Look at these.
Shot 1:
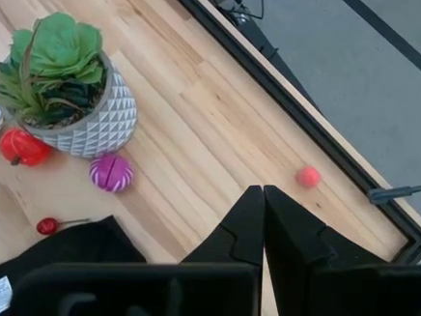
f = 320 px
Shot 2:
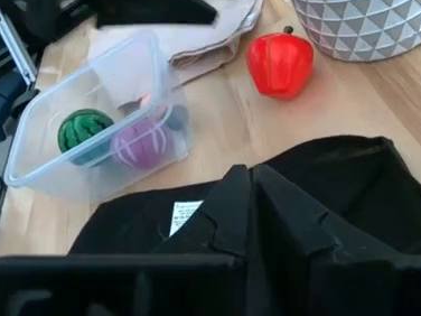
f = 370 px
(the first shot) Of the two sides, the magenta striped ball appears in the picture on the left.
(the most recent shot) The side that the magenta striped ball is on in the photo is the left.
